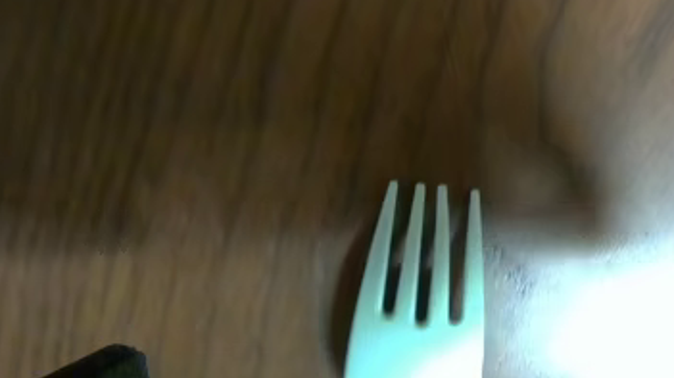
Query: Could you estimate how far the point at [340, 75] is from the camera in mm? A rough figure will do.
Result: 114mm
Query: What is the depth value of the point at [35, 118] in mm? A rough figure will do.
Result: 124mm
Query: what depth is the point at [477, 307] at
Answer in mm. A rough figure will do.
Result: 115mm
Query: camera to the point at [321, 275] distance pls
Answer in mm. A rough figure will do.
Result: 125mm
Query: What is the distance between the camera and the point at [482, 93] in mm? A rough figure will do.
Result: 110mm
Query: For this image, determine the depth of the point at [250, 70]. Answer in mm. A rough figure will do.
Result: 116mm
